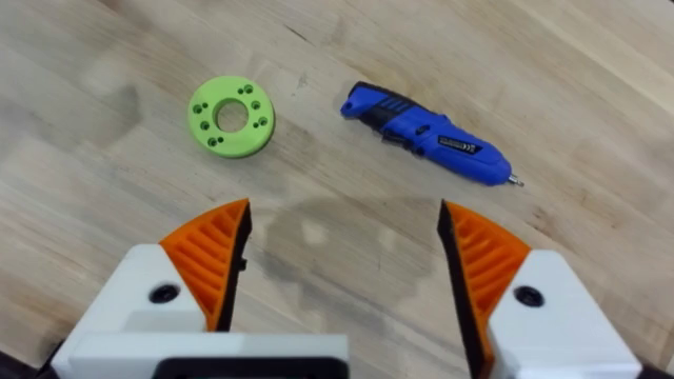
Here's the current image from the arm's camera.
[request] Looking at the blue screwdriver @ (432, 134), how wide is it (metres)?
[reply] 0.049 metres
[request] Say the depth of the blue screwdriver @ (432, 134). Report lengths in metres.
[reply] 0.412 metres
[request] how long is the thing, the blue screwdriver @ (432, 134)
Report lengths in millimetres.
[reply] 205 millimetres
